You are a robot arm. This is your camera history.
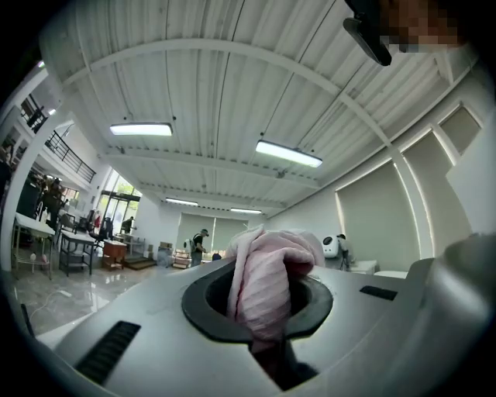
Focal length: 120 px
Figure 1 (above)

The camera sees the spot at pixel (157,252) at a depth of 3.61m.
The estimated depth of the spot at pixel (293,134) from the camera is 1.73m.
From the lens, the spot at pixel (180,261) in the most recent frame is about 4.23m away.
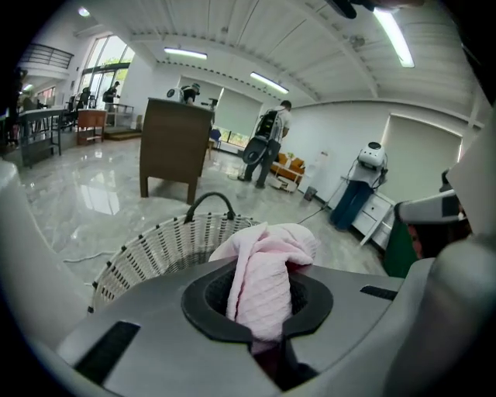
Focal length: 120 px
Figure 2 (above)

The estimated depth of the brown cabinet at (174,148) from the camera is 0.69m.
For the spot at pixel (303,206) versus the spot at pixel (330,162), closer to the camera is the spot at pixel (303,206).
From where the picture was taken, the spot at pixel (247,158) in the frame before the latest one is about 2.31m away.
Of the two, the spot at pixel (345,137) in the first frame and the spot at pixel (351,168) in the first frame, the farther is the spot at pixel (351,168) in the first frame.
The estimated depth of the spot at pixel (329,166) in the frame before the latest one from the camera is 2.41m.
